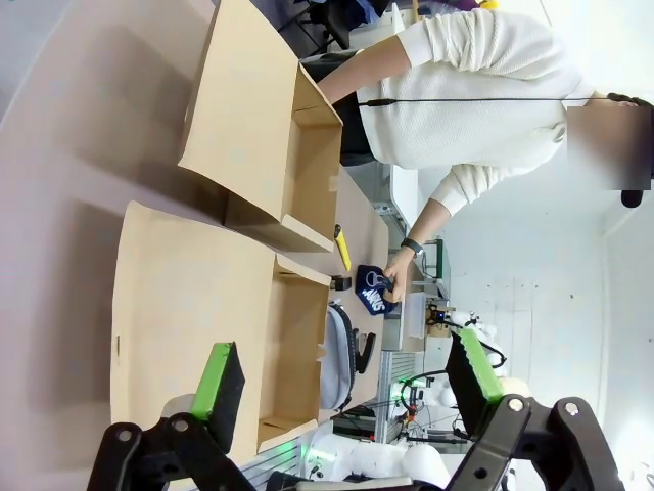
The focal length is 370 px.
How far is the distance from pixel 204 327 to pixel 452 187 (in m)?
0.835

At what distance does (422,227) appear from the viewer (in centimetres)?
101.8

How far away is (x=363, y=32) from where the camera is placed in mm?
1456

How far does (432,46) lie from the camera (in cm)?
67.2

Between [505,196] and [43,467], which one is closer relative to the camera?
[43,467]

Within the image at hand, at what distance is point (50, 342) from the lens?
242 mm

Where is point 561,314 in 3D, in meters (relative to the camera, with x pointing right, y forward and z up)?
(2.142, 2.884, -0.581)

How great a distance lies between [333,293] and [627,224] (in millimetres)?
3126

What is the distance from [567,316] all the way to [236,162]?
346.4 centimetres

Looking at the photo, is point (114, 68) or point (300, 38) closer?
point (114, 68)

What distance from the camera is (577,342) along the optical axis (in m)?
2.739

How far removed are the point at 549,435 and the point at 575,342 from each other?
11.572 ft

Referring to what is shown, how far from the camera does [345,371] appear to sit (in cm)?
69.2

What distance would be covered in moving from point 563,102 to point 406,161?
1.410 feet

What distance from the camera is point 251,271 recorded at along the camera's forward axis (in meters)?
0.393

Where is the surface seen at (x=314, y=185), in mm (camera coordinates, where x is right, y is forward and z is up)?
(-22, 640, 114)

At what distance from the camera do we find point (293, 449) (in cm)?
93.4

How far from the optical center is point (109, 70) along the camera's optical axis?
0.289 metres

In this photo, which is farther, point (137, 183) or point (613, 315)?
point (613, 315)

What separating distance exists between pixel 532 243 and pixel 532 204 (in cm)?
38.5

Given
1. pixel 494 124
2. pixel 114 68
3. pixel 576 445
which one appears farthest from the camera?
pixel 494 124

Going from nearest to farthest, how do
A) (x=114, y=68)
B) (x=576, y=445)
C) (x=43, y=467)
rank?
(x=576, y=445)
(x=43, y=467)
(x=114, y=68)

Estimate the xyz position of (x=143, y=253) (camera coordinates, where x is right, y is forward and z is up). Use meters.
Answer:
(-0.148, 0.275, -0.002)
